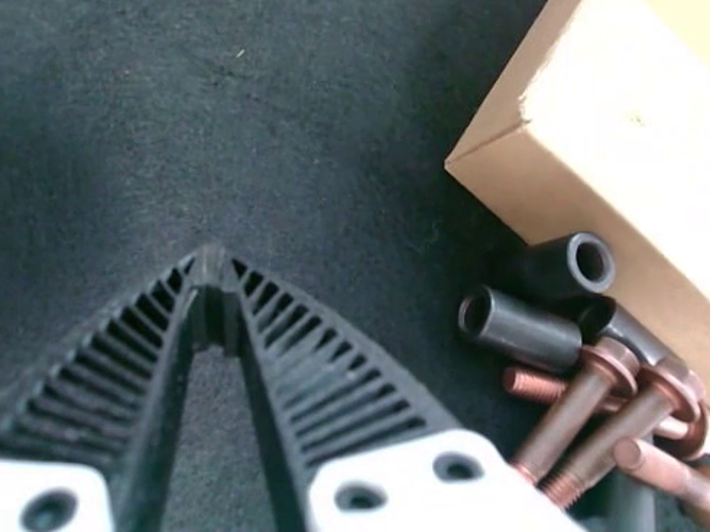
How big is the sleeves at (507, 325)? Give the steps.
Actual span ~ 3.6 cm
Opposite edges: (460, 306), (577, 355)
Span in pixels = sqrt((577 - 460)**2 + (355 - 306)**2) = 127 px
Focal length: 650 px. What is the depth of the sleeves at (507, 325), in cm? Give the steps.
Distance from the camera = focal length * actual span / span in pixels = 650 * 3.6 / 127 = 18.4 cm
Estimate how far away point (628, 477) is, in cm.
18.0
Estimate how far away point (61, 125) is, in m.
0.175
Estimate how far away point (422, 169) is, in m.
0.210
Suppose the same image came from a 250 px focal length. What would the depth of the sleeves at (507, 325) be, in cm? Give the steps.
Distance from the camera = focal length * actual span / span in pixels = 250 * 3.6 / 127 = 7.1 cm
